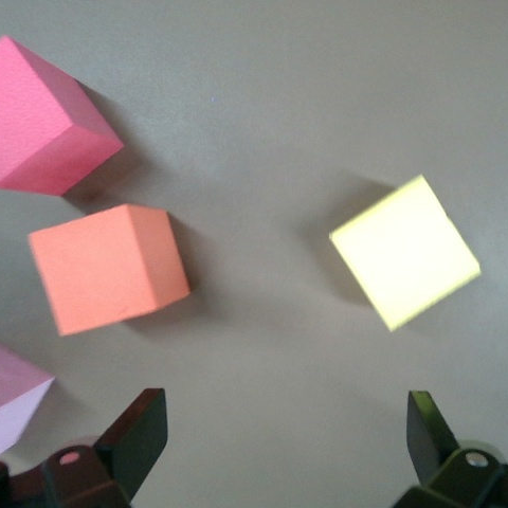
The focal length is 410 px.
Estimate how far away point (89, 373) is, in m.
0.298
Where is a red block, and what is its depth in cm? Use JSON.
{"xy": [36, 116], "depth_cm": 22.6}
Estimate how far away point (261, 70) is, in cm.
28.1
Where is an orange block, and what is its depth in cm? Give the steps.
Location: (108, 268)
Opposite edges: (94, 214), (126, 319)
Size in the image = √((126 - 94)² + (319 - 214)²) = 110 px
Real size ≈ 6.3 cm
Depth = focal length × real size / size in the image = 410 × 6.3 / 110 = 23.5 cm
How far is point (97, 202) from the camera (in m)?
0.290
